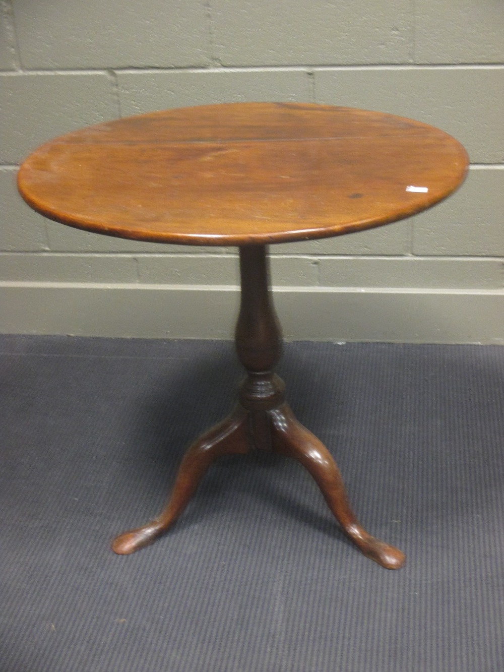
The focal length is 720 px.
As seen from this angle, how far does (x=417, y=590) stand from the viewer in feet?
4.41

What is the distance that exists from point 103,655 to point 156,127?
0.98 metres

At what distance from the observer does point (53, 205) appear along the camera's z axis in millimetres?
1066

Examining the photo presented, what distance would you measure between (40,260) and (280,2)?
39.1 inches

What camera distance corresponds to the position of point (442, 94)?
69.3 inches

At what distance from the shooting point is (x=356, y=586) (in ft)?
4.47

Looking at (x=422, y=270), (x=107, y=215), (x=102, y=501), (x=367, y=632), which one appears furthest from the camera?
(x=422, y=270)

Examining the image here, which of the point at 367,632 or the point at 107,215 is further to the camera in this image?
the point at 367,632

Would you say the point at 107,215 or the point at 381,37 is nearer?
the point at 107,215

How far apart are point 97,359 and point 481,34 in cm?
133

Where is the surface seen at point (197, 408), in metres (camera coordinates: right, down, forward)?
(-0.14, 0.19, 1.88)

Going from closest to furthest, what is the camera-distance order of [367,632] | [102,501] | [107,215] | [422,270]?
[107,215] < [367,632] < [102,501] < [422,270]

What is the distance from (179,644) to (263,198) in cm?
79

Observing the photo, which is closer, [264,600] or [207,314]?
[264,600]

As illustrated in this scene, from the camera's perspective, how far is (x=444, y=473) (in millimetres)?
1618

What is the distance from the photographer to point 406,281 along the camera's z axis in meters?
2.01

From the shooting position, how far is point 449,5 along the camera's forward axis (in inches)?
65.7

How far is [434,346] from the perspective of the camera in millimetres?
2078

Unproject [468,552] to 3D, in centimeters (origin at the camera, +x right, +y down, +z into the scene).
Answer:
(43, 43, 142)

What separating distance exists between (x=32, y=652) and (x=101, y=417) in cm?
69

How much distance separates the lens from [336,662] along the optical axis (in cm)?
123

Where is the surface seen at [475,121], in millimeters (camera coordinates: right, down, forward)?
(551, -531, 1783)

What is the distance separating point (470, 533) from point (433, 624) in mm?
244
